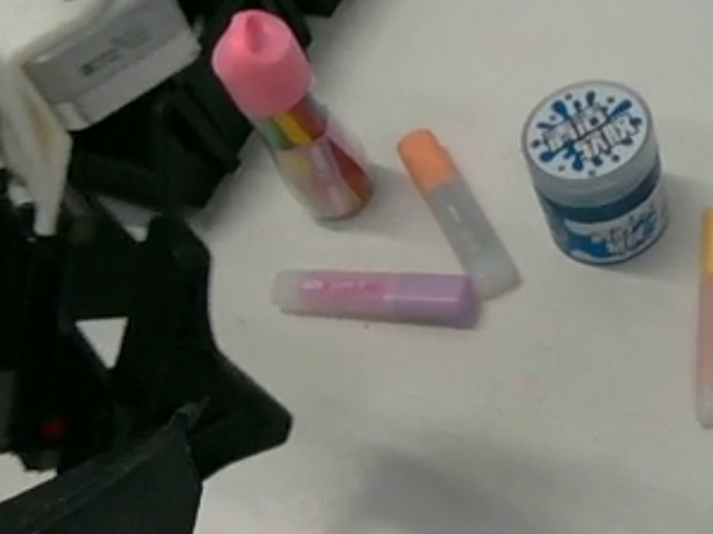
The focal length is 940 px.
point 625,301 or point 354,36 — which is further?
point 354,36

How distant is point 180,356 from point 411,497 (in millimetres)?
200

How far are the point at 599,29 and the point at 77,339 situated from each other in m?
0.394

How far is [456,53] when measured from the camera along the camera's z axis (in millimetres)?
599

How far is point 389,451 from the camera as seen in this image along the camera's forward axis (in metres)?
0.465

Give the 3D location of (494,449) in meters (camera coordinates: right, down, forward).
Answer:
(0.067, 0.088, 0.444)

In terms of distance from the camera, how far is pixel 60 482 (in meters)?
0.122

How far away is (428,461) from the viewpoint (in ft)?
1.489

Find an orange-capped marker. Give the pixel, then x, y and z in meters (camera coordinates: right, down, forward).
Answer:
[459, 208], at (0.057, -0.032, 0.514)

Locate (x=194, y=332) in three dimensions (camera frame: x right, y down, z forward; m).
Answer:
(-0.046, 0.019, 0.278)

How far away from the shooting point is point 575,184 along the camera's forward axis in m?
0.429

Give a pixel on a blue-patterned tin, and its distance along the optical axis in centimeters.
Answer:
[594,170], 42.5 centimeters

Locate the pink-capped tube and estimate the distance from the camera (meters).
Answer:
(292,122), 0.493 meters

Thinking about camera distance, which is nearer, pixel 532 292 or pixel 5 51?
pixel 5 51

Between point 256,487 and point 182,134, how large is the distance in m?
0.214

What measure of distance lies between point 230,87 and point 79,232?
0.220 metres

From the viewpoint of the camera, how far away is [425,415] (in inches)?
18.43

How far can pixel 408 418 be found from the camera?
1.545 ft

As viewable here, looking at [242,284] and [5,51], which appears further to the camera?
[242,284]

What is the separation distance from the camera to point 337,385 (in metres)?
0.498
